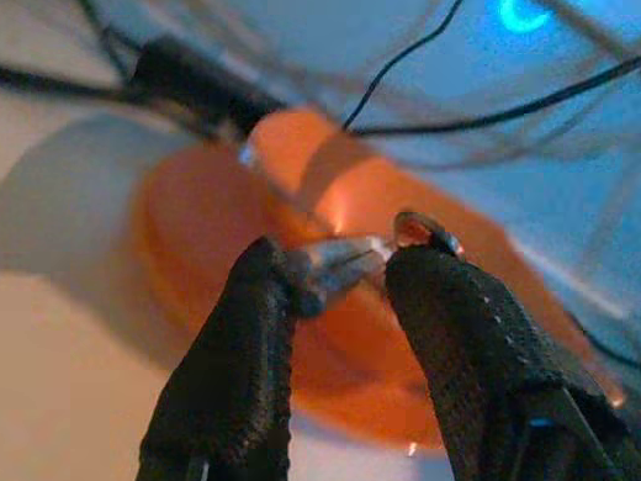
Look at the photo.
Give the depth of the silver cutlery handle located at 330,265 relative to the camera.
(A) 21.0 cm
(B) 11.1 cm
B
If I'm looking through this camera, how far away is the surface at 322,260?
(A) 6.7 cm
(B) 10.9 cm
B
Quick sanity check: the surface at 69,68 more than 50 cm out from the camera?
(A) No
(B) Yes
A
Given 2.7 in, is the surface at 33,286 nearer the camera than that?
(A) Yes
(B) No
B
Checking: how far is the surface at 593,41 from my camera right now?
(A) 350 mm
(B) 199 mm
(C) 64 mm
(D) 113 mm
A
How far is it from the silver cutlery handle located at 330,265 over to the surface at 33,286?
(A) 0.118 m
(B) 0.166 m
A
